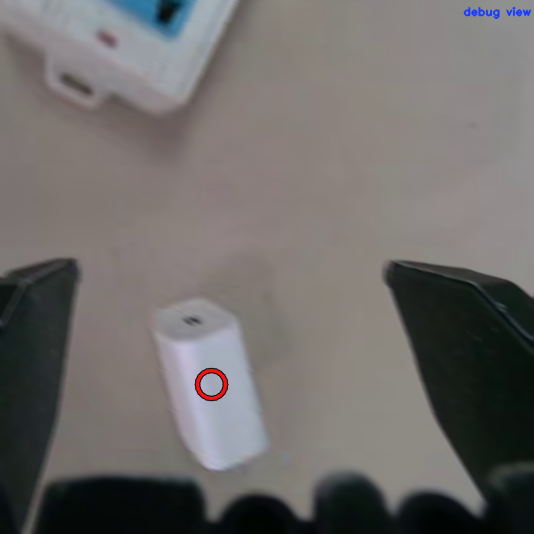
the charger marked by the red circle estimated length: 62 millimetres
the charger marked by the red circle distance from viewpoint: 172 millimetres
